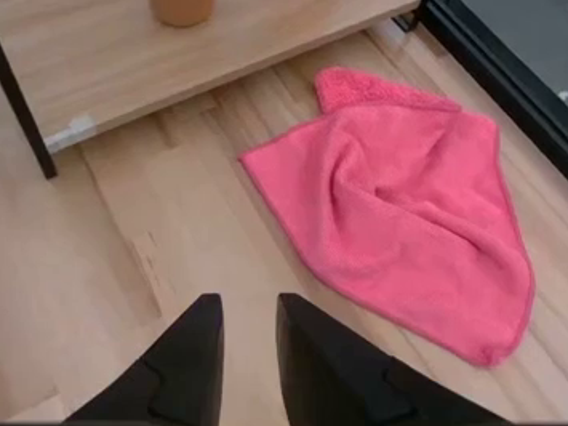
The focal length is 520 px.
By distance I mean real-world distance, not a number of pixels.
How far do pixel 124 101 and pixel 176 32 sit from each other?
0.093 meters

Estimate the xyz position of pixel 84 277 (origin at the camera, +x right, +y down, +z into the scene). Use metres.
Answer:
(-0.161, 0.052, 0.399)

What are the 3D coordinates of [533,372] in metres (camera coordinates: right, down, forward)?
(0.191, 0.124, 0.429)

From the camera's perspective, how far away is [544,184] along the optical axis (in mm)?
515

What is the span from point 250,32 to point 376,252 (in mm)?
233

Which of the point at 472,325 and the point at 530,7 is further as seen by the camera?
the point at 530,7

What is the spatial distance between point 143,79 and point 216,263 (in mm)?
174

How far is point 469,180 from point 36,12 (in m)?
0.430

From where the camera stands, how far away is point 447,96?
548 mm

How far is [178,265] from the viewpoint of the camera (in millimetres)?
418

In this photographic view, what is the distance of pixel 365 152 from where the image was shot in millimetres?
479

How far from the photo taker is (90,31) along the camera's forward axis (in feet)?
1.513

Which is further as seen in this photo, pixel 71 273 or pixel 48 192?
pixel 48 192

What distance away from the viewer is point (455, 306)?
17.12 inches

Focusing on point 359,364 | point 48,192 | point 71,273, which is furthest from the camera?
point 48,192

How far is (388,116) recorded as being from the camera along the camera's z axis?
1.637 feet

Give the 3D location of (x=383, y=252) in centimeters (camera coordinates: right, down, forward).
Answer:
(7.8, 3.2, 43.6)

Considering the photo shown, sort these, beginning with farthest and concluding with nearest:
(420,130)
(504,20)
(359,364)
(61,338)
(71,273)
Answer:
(504,20) → (420,130) → (71,273) → (61,338) → (359,364)

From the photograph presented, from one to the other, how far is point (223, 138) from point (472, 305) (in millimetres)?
255

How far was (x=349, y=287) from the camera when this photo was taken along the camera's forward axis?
1.402 ft

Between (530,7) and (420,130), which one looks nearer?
(420,130)

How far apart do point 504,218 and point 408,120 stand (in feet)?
0.393

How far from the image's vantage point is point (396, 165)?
477 mm
